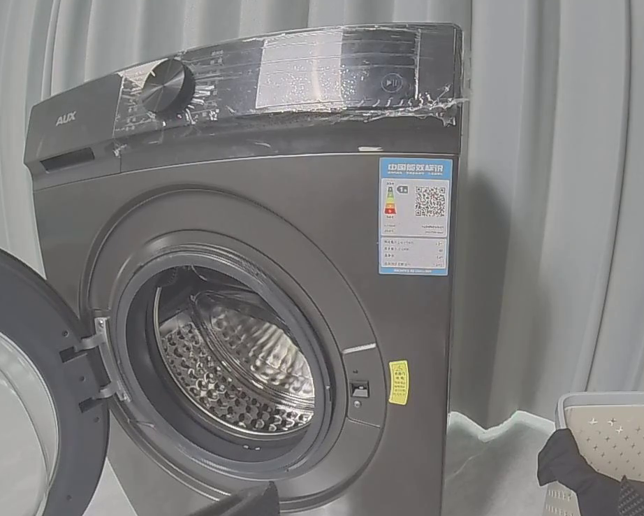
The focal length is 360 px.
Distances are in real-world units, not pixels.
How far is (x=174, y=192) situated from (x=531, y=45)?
31.12 inches

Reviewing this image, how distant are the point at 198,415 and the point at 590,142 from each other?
1.014 metres

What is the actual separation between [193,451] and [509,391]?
829 mm

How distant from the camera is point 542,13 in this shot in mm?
680

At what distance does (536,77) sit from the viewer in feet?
2.322

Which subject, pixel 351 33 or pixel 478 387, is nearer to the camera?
pixel 351 33

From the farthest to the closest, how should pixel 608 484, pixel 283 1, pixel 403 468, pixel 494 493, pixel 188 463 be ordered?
pixel 283 1 > pixel 494 493 > pixel 188 463 > pixel 403 468 > pixel 608 484

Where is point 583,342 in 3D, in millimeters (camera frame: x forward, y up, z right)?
(776, -220, 685)

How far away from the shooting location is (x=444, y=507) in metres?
0.675

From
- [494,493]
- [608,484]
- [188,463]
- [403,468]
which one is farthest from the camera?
[494,493]

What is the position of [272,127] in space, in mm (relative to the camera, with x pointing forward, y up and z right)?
(359, 126, -51)

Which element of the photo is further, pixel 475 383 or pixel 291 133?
pixel 475 383

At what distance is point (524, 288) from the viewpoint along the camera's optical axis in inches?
32.60

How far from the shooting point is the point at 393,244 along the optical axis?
34.7 cm

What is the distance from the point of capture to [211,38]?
3.032 ft

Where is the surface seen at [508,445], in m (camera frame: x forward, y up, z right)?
(0.830, -0.527, 0.496)

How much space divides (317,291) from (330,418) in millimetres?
160

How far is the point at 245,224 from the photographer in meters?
0.405

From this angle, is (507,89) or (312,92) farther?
(507,89)

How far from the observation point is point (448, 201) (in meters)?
0.322

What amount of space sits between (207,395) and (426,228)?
486 mm

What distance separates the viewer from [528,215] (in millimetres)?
786

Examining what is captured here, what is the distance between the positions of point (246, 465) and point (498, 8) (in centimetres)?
106.4
